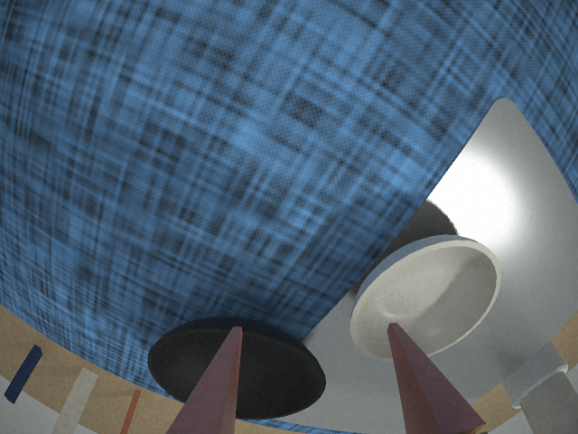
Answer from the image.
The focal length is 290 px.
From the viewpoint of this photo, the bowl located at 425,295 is 0.147 meters away.
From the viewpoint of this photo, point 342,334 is 0.165 meters away.
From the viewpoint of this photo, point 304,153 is 0.116 meters away.
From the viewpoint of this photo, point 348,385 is 0.195 meters away.
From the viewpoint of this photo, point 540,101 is 0.100 meters away.
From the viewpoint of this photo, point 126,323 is 0.164 meters away.
